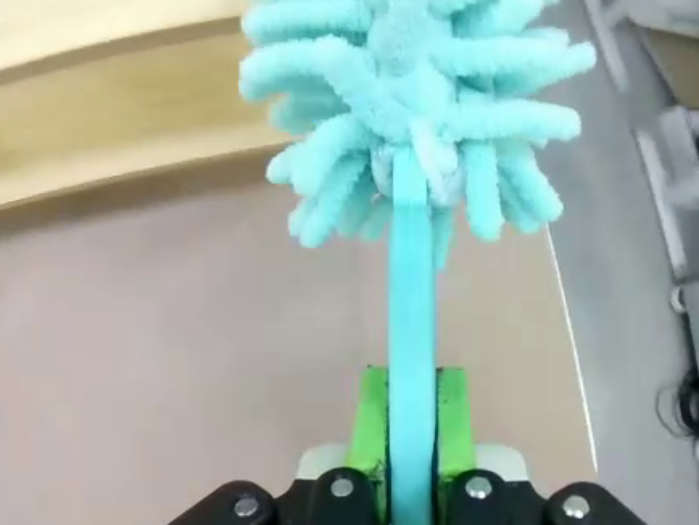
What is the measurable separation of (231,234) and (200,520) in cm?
46.6

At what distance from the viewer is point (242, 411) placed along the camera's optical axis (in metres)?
0.530

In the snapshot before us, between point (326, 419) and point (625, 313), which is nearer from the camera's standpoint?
point (326, 419)

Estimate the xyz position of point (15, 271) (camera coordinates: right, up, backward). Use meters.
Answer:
(-0.330, -0.009, -0.509)

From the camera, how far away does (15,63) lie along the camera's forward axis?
0.199 m

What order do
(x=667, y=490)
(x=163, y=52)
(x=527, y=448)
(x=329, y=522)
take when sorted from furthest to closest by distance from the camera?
(x=667, y=490), (x=527, y=448), (x=163, y=52), (x=329, y=522)

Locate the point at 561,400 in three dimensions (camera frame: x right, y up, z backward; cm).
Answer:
(22.4, -14.7, -57.8)

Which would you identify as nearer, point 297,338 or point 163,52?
point 163,52

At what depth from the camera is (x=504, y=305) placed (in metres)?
0.578

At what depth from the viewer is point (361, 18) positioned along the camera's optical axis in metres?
0.118

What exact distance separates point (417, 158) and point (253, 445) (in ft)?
1.525

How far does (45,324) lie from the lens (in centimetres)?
50.9

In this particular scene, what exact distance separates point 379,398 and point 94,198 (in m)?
0.487

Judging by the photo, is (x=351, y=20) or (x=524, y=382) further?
(x=524, y=382)

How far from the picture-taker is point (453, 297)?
57.0 cm

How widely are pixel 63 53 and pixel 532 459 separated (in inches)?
21.93

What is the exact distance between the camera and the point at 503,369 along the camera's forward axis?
1.874ft

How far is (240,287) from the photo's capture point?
0.541 m

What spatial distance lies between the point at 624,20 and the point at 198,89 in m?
1.744

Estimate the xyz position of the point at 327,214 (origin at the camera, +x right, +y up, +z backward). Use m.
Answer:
(-0.005, 0.011, -0.134)

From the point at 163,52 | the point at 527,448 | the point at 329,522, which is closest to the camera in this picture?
the point at 329,522

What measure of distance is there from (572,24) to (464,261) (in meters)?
1.398

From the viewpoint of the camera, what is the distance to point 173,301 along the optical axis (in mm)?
530
